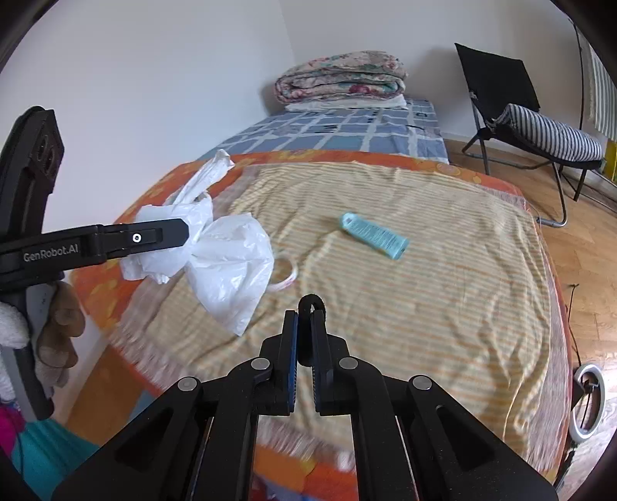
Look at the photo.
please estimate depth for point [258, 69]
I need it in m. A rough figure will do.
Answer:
1.11 metres
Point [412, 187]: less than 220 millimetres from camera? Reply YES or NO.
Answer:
NO
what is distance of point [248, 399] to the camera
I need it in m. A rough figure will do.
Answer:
0.06 metres
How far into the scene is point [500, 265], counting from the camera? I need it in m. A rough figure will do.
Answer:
0.24 metres
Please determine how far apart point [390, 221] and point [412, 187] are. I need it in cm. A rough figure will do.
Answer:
11 centimetres
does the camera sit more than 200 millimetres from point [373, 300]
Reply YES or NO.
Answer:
YES
